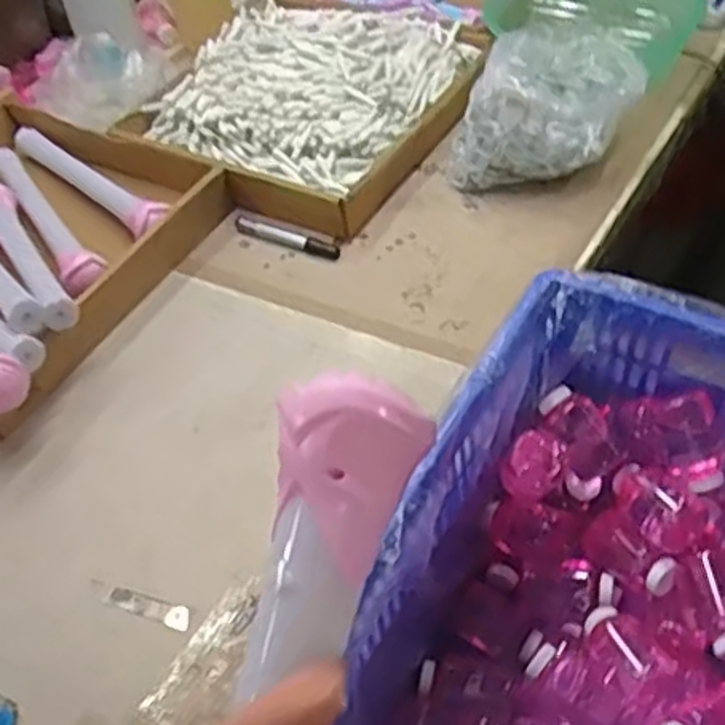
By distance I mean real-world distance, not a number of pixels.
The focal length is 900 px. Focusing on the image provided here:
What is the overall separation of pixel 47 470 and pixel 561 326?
50.6cm

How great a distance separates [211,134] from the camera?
1.171m

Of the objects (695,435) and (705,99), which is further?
(705,99)

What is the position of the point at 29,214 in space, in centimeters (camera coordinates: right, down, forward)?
(-39.5, -17.4, 113.0)

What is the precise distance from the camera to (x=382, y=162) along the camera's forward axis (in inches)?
42.19

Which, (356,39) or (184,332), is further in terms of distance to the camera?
(356,39)

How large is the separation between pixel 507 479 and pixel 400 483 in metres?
0.525

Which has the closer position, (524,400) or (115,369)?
(524,400)

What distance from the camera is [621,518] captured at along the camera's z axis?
81.5 centimetres

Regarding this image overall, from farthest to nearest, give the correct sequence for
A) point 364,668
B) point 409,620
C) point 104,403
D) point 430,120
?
point 430,120 → point 104,403 → point 409,620 → point 364,668

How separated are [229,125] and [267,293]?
0.270 metres

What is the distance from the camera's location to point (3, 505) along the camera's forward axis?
86.4 centimetres

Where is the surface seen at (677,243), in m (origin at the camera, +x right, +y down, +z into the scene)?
(0.750, -0.283, 2.109)

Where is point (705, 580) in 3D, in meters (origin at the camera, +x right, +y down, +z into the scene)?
(0.294, 0.187, 0.740)

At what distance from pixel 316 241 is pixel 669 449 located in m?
0.463

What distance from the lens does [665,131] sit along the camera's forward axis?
111.5 centimetres

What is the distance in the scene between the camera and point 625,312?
2.545 feet

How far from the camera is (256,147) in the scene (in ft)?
3.749

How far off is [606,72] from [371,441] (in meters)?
0.872

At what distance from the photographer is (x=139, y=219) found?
1061 millimetres

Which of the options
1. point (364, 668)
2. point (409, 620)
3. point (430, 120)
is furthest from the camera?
point (430, 120)

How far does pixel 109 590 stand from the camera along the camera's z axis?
0.778 meters

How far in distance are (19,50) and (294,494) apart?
4.318 ft
